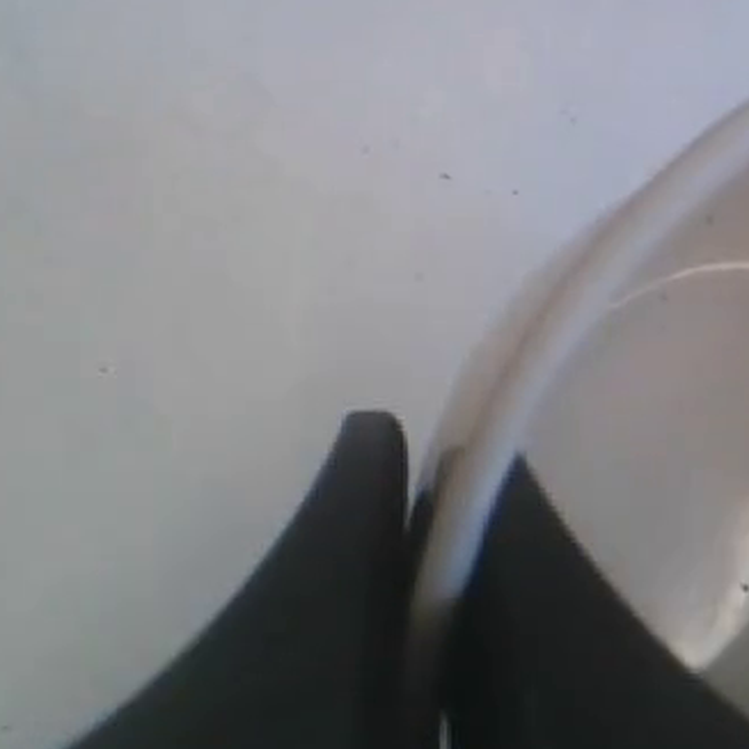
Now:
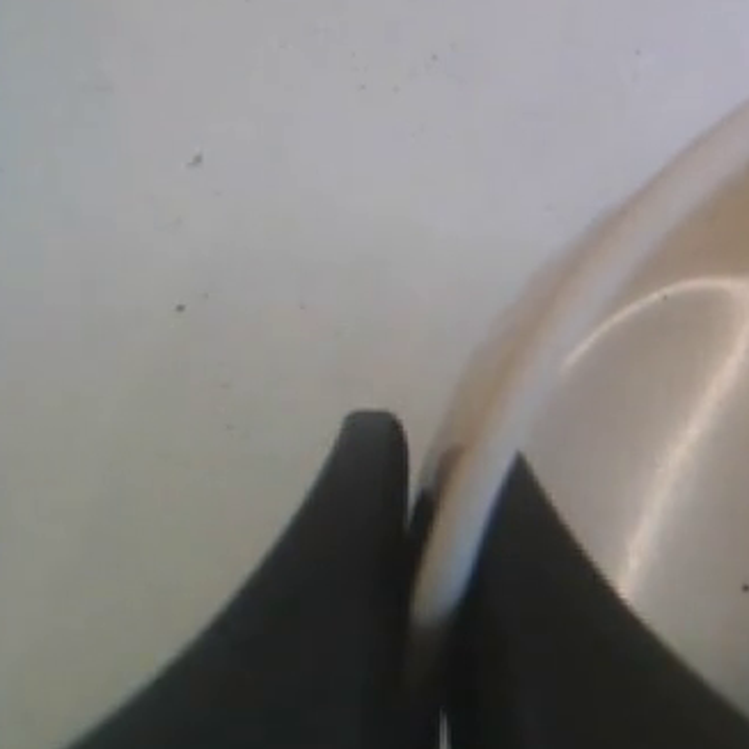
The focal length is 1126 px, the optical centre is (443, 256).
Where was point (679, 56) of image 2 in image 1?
out of view
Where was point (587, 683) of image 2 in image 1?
on the gripper
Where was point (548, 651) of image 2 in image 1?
on the gripper
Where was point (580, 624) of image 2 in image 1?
on the gripper
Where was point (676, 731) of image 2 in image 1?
on the gripper
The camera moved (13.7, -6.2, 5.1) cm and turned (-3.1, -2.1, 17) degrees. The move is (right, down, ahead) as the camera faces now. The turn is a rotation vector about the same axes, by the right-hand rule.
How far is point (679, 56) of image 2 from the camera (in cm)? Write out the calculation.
Same point in image 1: out of view, so can't triangulate
Estimated depth ~ 18.7 cm
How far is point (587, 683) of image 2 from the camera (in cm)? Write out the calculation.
Same point in image 1: it moves with the camera, so can't triangulate
Estimated depth ~ 7.5 cm
